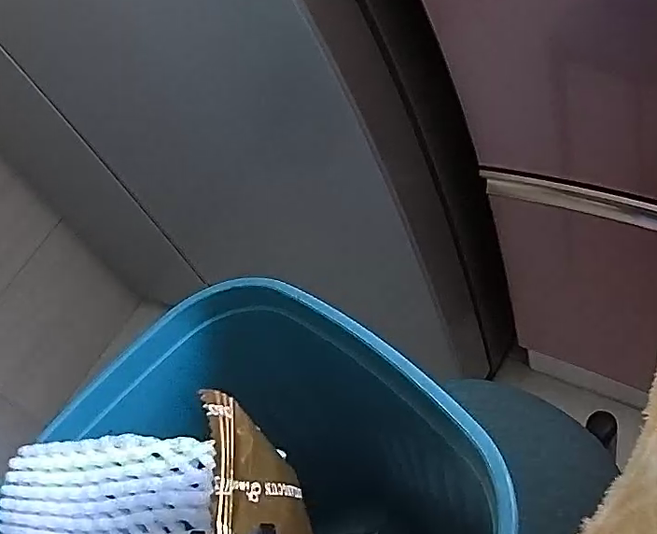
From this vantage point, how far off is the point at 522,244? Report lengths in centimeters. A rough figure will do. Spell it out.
sixty-four centimetres
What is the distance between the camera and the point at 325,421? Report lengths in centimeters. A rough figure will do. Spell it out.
twenty-six centimetres
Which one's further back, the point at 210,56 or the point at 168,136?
the point at 168,136
